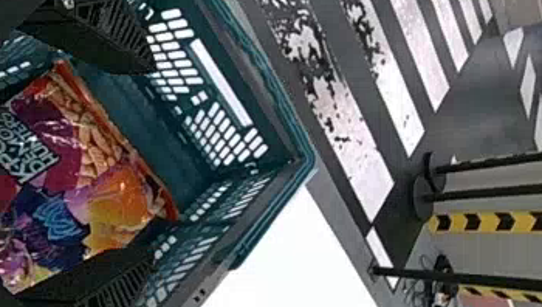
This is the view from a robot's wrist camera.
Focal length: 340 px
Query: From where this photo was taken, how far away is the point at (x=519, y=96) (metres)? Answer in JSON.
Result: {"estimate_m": 5.53}
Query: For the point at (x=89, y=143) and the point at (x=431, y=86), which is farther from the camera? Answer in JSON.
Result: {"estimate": "point at (x=431, y=86)"}
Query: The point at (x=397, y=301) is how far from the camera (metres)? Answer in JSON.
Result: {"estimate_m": 2.01}
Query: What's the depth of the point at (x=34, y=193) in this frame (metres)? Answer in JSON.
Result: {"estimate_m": 0.25}
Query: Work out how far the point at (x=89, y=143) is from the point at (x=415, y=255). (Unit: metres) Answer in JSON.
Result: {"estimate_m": 2.38}
